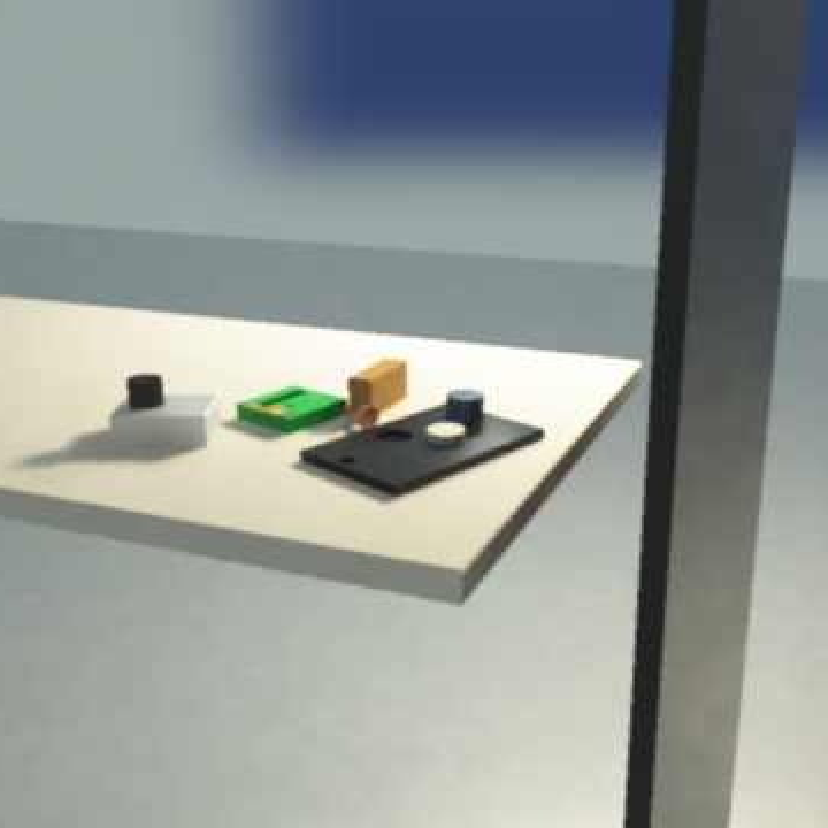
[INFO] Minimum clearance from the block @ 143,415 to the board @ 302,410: 2 cm
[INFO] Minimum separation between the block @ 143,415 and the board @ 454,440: 10 cm
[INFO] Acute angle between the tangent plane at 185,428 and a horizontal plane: 87 degrees
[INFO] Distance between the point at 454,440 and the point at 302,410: 17 cm
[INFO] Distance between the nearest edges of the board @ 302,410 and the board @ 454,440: 6 cm
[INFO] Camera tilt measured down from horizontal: 19 degrees
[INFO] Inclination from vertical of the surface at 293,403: 89 degrees
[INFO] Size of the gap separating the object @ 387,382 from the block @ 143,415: 13 cm
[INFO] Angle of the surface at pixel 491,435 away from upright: 89 degrees
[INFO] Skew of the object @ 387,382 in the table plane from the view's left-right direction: 64 degrees
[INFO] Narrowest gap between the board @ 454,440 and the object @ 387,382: 4 cm
